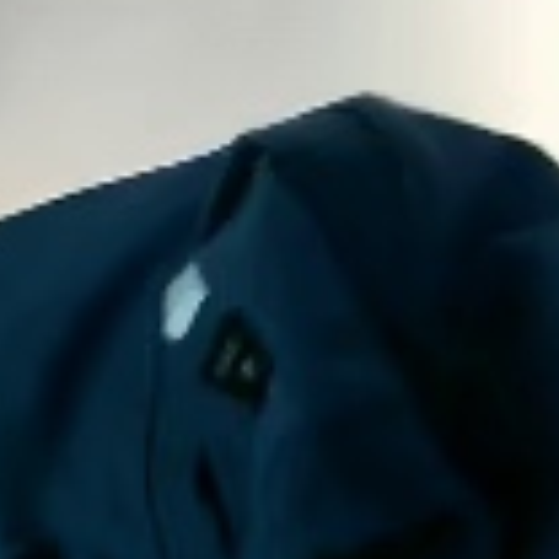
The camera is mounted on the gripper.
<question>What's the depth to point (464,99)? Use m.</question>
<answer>0.25</answer>
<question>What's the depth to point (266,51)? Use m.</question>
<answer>0.28</answer>
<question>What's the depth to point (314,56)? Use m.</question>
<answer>0.27</answer>
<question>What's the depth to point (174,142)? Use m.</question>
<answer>0.29</answer>
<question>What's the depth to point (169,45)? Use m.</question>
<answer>0.29</answer>
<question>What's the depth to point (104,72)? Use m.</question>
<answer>0.31</answer>
